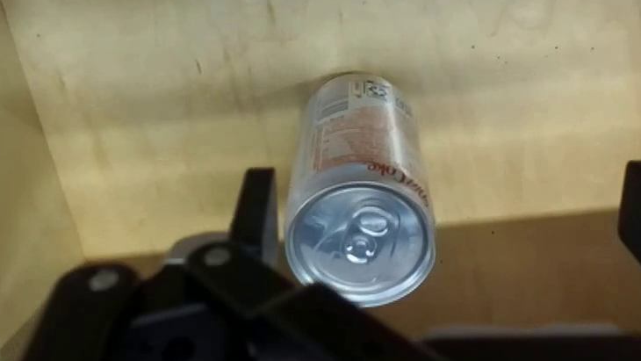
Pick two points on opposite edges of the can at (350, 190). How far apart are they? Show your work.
True size: about 5.0 cm
Endpoints: (289, 190), (427, 190)
Size in the image = 427 - 289 = 138 px
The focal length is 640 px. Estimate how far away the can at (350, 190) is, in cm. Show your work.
Depth = focal length * true size / size in the image = 640 * 5.0 / 138 = 23.2 cm
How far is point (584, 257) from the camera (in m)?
0.326
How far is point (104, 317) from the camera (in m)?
0.099
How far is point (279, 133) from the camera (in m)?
0.325
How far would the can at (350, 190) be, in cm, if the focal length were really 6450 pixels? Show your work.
Depth = focal length * true size / size in the image = 6450 * 5.0 / 138 = 233.7 cm
